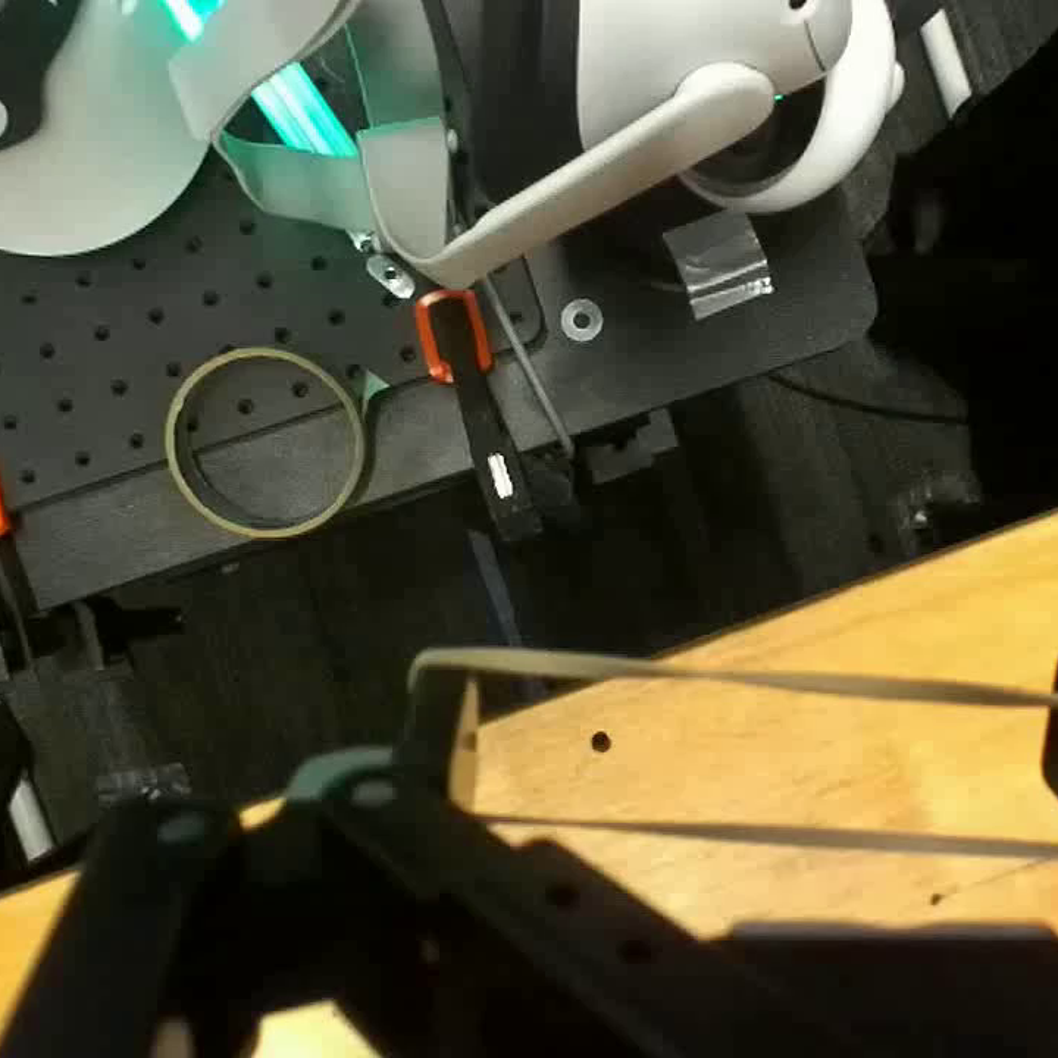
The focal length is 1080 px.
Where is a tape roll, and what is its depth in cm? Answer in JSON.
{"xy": [262, 526], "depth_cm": 50.9}
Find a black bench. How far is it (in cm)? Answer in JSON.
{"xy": [100, 347], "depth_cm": 50.5}
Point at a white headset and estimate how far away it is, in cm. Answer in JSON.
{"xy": [647, 168], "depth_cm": 33.7}
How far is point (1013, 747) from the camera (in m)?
0.50
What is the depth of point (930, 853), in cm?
50.3
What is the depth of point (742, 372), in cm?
52.1
